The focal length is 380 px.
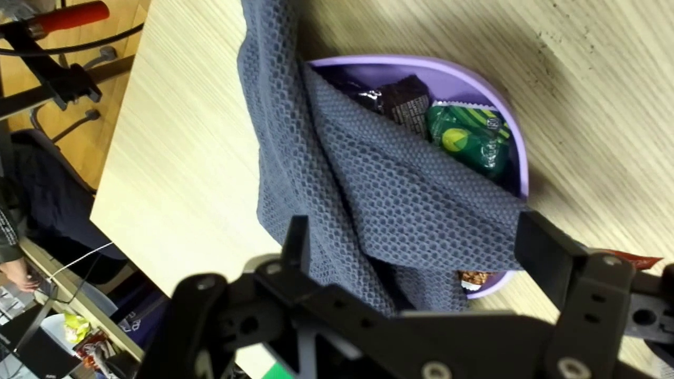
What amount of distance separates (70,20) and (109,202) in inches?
11.48

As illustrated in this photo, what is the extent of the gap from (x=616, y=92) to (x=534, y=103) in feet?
0.120

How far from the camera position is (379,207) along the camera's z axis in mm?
228

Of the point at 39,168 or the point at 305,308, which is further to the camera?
the point at 39,168

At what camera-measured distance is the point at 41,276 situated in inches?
53.89

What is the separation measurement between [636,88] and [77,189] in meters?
1.654

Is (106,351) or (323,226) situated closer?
(323,226)

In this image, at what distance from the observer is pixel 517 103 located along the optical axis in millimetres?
214

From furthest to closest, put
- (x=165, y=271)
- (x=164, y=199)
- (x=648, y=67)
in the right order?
(x=165, y=271)
(x=164, y=199)
(x=648, y=67)

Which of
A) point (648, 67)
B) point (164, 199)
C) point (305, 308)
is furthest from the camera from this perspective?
point (164, 199)

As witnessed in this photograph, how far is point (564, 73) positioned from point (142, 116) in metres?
0.400

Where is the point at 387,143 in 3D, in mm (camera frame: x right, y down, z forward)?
(26, -23, 210)

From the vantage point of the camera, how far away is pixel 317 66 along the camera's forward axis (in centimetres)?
22.8

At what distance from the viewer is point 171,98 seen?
0.375m

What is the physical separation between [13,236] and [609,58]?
1.674 meters

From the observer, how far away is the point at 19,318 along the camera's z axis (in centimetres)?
156.5

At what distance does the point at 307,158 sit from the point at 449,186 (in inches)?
3.23

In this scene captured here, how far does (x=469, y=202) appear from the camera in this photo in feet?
0.684

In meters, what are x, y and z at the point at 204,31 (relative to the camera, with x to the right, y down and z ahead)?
(-0.107, -0.121, 0.302)

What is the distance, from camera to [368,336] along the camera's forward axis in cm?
7.9

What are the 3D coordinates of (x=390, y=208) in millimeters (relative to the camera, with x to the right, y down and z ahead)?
(29, 14, 225)

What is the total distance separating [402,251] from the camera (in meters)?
0.228

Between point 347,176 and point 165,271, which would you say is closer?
point 347,176
